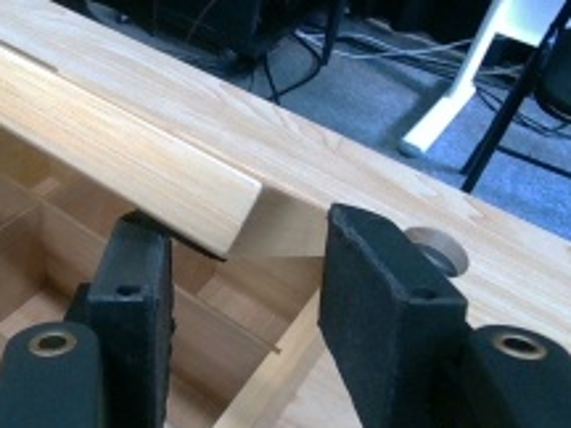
Input: Check whether the spot at pixel (x=485, y=360) lies at a greater depth than the spot at pixel (x=379, y=165). Return a boolean.
Output: False
Input: the depth at the spot at pixel (x=350, y=355)?
Output: Roughly 92 mm.
Input: How far is the spot at pixel (x=413, y=426) from the spot at pixel (x=376, y=302)?
Output: Roughly 17 mm.
Input: Farther one, the spot at pixel (x=514, y=91) or the spot at pixel (x=413, y=426)?
Output: The spot at pixel (x=514, y=91).
Input: From where this photo was taken, how far away is the spot at pixel (x=376, y=302)?
Output: Roughly 82 mm.
Input: depth from camera for the spot at pixel (x=487, y=56)
Output: Roughly 2024 mm.
